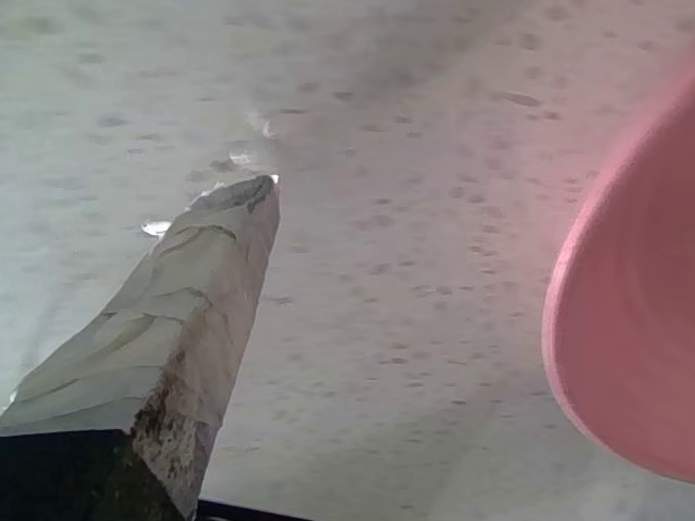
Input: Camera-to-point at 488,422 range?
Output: 22.0 cm
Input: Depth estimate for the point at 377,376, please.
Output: 19.8 cm
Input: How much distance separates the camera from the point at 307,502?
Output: 26.4 cm
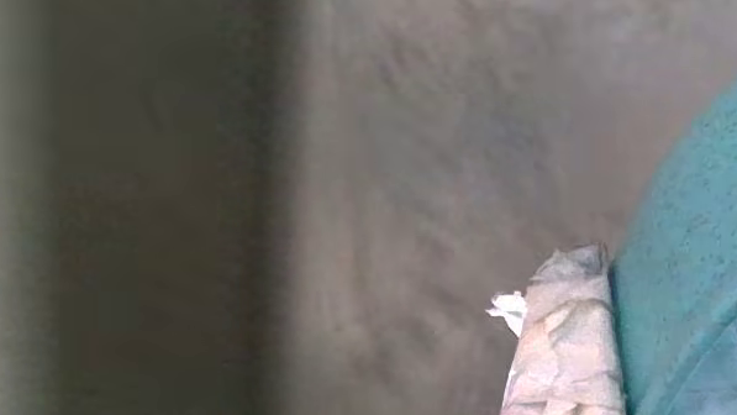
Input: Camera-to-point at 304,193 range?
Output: 36.2 cm
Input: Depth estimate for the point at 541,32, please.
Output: 34.7 cm
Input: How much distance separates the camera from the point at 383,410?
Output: 36.9 cm
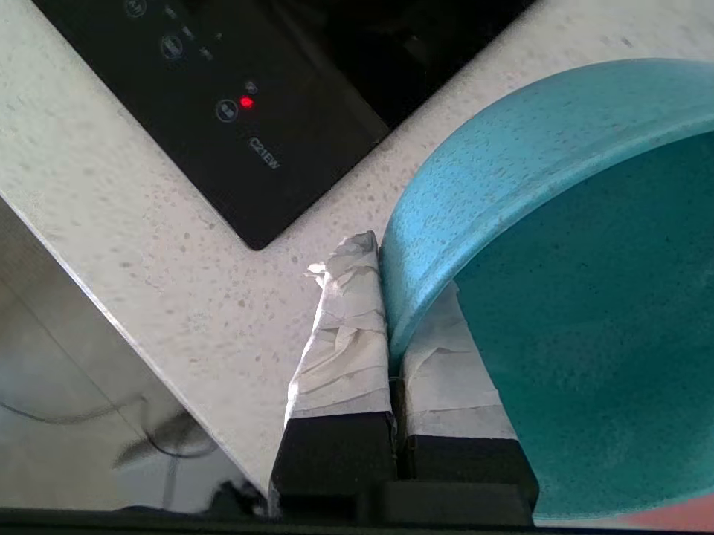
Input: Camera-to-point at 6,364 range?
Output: 126.2 cm
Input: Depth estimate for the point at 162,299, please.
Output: 29.1 cm
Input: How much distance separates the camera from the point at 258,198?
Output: 27.4 cm
